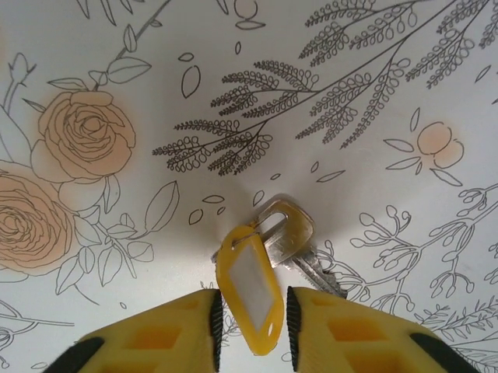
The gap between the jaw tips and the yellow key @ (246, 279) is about 0.3 inches.
